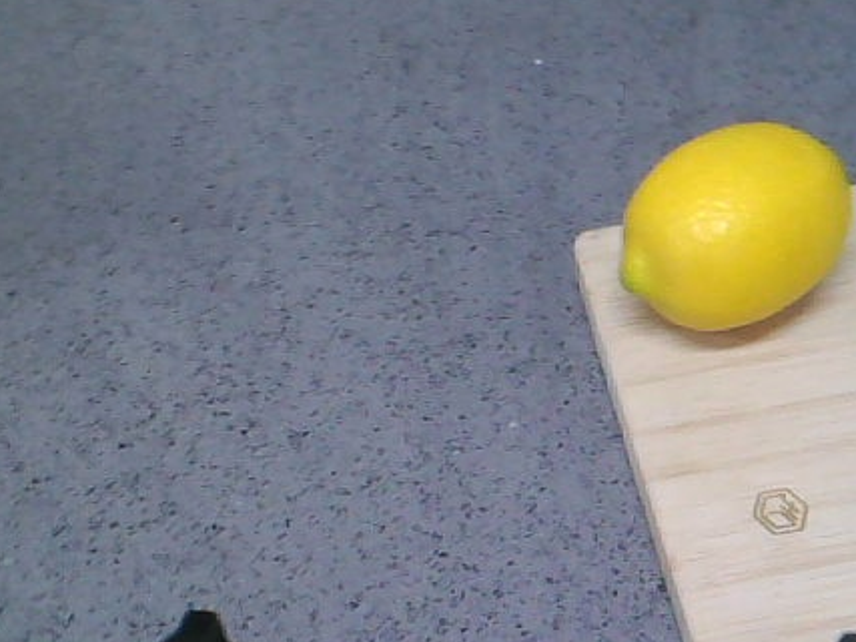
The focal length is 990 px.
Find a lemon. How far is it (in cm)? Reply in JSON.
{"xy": [734, 223], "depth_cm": 31.7}
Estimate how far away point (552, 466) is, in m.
0.354
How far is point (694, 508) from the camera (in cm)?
32.0
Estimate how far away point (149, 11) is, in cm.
52.2
